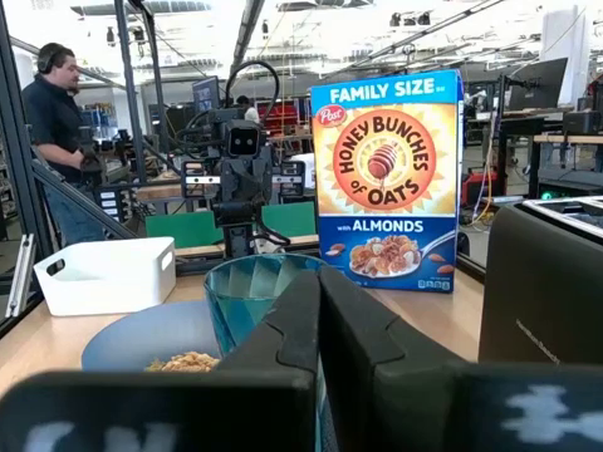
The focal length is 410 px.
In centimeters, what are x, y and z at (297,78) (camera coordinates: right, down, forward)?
(-6.3, -181.7, 499.6)

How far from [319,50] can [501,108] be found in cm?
223.1

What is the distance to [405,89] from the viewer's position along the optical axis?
554 mm

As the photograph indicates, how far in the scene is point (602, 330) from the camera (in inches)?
9.15

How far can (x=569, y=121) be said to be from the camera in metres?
3.364

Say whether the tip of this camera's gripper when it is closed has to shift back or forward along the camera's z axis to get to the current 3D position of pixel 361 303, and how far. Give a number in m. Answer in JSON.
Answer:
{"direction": "back", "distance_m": 0.027}

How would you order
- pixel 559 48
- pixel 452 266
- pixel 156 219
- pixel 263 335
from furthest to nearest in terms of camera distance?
pixel 559 48, pixel 156 219, pixel 452 266, pixel 263 335

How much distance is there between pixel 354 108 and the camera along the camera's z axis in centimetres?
57.9

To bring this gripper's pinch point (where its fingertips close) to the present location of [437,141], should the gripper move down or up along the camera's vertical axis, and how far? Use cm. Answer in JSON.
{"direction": "up", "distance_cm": 13.2}

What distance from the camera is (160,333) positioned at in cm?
44.2

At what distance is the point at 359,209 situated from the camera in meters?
0.615

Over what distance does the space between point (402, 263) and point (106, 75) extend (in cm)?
481.3

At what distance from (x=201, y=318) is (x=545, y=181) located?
3.626 m

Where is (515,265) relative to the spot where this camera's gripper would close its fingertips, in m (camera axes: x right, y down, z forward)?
(0.163, 0.013, 0.218)

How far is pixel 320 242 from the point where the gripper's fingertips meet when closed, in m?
0.532

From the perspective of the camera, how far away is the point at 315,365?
0.062 meters

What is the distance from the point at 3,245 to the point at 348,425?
4.387 meters

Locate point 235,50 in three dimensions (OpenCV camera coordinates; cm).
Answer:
(-77.3, -204.3, 466.7)

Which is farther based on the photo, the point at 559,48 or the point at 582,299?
the point at 559,48

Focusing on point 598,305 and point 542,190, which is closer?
point 598,305

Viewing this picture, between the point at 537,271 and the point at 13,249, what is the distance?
164.19 inches

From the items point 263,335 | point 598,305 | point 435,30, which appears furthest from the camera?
point 435,30

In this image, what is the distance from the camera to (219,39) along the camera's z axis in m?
4.591

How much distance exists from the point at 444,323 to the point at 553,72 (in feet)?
12.924

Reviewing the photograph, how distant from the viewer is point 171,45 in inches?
178.94

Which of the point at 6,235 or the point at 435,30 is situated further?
the point at 435,30

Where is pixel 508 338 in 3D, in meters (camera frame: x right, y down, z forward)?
(0.167, 0.091, 0.343)
